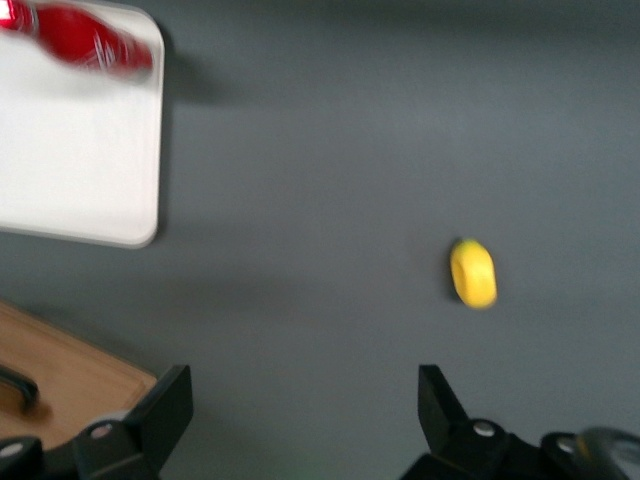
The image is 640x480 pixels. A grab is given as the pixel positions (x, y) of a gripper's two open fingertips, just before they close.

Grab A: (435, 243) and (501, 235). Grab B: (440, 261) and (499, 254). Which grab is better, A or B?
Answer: B

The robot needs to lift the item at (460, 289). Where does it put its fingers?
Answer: [[441, 280], [500, 271]]

